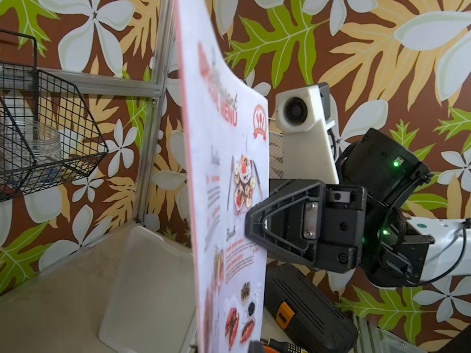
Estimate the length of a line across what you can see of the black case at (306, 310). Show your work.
Real size ≈ 14.3 cm
Endpoints: (285, 332), (324, 294)
Apparent size = √((324 − 285)² + (332 − 294)²) = 54 px
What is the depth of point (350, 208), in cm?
21.7
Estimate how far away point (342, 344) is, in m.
0.58
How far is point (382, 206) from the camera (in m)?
0.27
